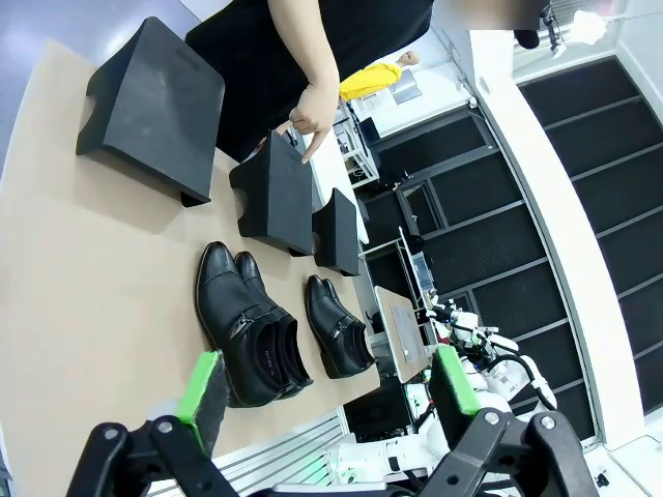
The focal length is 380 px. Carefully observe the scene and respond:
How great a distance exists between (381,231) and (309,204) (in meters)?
4.242

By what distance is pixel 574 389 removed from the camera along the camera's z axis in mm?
3541

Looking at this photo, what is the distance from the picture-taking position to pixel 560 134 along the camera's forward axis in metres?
4.018

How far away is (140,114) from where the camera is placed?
0.432 meters

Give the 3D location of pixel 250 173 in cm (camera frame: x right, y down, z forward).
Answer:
(-17.0, -17.0, 76.7)

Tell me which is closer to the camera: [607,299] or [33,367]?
[33,367]

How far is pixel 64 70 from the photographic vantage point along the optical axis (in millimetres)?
395

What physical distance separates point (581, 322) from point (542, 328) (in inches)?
20.93

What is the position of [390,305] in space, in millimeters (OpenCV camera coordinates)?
(379, 333, 2383)

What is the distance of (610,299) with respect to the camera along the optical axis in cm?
340.9

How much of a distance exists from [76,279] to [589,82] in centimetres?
573.2

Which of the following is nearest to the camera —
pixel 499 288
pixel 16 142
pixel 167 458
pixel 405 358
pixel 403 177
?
pixel 167 458

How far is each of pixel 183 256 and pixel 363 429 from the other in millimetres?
1960

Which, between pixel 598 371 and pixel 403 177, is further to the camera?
pixel 403 177

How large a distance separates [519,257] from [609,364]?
175.3 cm

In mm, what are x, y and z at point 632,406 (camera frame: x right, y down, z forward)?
(3384, 1710, 2978)

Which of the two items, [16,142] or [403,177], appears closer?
[16,142]

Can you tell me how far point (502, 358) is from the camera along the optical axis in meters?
1.112

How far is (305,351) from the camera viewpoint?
32.60 inches

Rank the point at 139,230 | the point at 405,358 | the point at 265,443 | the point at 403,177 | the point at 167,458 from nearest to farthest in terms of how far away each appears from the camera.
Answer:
the point at 167,458
the point at 139,230
the point at 265,443
the point at 405,358
the point at 403,177

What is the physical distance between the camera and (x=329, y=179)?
1.659 metres

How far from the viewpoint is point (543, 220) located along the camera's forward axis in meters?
4.006

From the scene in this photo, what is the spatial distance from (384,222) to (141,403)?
15.928 ft
